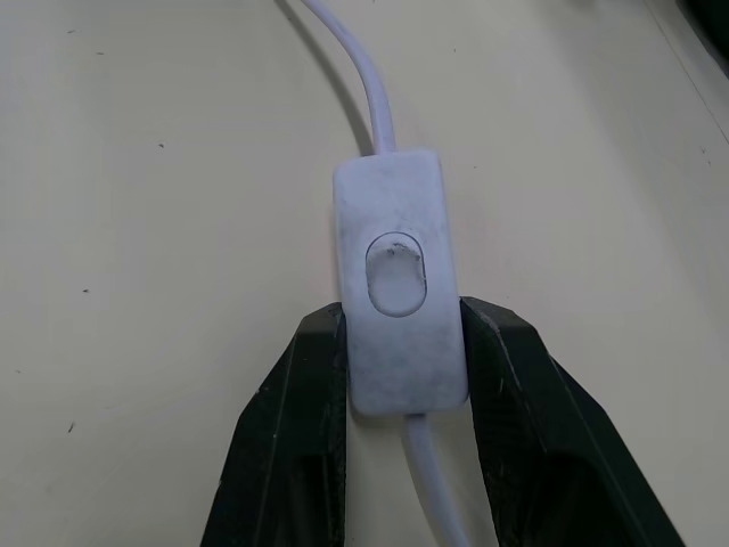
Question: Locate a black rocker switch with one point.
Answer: Can't see any black rocker switch

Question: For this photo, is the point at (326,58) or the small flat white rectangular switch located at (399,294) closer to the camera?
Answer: The small flat white rectangular switch located at (399,294)

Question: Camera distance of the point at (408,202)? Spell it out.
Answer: Nine centimetres

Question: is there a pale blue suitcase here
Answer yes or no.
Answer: No

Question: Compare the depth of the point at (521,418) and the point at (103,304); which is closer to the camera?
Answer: The point at (521,418)

